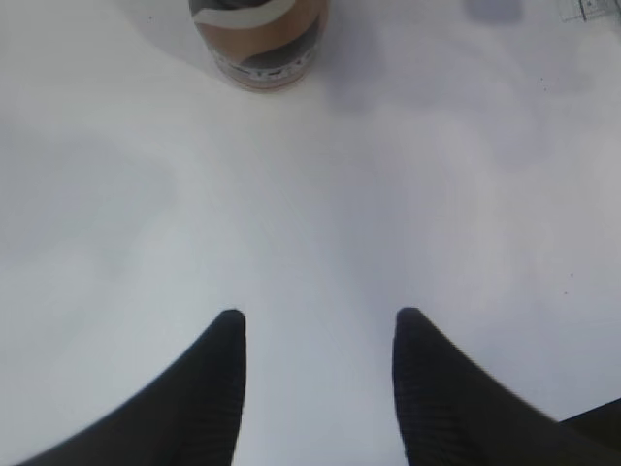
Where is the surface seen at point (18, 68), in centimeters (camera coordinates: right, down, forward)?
(-16.2, -8.2, 26.7)

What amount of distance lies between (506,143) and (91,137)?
9.46 inches

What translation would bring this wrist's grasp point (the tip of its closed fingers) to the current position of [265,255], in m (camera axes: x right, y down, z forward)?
(-0.030, -0.009, 0.163)

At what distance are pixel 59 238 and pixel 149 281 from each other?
2.19 inches

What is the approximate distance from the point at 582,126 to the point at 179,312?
264 mm

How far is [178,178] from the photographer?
27.7cm

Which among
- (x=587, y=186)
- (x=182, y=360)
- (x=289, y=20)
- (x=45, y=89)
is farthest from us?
(x=587, y=186)

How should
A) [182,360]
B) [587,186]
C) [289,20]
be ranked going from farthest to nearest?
1. [587,186]
2. [289,20]
3. [182,360]

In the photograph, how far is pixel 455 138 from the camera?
284mm

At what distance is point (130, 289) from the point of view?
11.03 inches

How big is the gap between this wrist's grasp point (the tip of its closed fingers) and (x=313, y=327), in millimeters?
171

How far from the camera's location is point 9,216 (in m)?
0.272

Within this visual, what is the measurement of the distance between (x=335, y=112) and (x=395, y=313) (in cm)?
12.6

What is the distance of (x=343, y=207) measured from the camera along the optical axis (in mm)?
283

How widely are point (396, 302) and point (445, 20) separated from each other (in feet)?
0.549

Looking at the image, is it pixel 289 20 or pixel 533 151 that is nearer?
pixel 289 20

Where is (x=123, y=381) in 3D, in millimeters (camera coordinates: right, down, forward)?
(-111, 97, 283)

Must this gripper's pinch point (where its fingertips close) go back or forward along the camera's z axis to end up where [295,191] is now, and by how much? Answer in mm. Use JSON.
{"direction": "forward", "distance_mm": 161}

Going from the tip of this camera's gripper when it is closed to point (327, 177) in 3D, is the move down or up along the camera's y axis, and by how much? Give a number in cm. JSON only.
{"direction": "up", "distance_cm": 5.5}

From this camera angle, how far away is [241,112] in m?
0.276

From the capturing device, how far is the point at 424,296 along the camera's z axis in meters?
0.290

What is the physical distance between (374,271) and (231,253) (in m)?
0.086

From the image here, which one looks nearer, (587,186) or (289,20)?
(289,20)

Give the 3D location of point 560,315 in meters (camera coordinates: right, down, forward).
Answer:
(0.153, 0.060, 0.296)

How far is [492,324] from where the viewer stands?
0.294 m

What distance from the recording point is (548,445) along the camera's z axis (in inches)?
2.58

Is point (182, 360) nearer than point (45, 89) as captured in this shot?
Yes
